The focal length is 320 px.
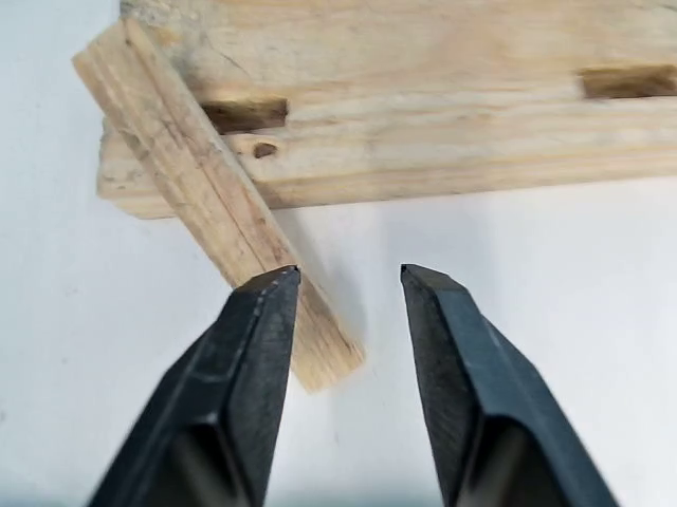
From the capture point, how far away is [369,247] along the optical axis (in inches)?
5.22

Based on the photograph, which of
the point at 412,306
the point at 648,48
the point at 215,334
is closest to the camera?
the point at 215,334

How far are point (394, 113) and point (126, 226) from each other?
0.398 feet

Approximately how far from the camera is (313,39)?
0.419 feet

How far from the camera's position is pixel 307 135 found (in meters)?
0.123

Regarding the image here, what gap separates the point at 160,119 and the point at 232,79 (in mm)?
33

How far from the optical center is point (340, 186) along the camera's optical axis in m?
0.126

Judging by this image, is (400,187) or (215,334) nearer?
(215,334)

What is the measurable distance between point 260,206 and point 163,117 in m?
0.046

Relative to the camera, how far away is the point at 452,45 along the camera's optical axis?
0.123m

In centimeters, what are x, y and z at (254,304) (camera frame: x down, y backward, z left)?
(0.8, -6.8, 1.9)

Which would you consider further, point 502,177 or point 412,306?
point 502,177

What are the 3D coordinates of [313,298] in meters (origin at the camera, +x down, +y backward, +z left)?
(0.012, -0.116, 0.011)

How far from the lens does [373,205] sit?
5.38 inches

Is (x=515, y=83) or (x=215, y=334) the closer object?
(x=215, y=334)

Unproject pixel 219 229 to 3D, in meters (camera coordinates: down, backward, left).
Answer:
(-0.013, -0.116, 0.045)

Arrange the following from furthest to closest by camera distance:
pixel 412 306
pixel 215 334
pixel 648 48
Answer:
pixel 648 48 > pixel 412 306 > pixel 215 334

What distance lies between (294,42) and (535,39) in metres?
0.093

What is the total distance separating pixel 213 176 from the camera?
114mm

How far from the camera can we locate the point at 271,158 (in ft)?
0.401

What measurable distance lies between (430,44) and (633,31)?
0.080m

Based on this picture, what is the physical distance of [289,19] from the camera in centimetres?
13.0

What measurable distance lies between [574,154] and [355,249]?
0.087 meters
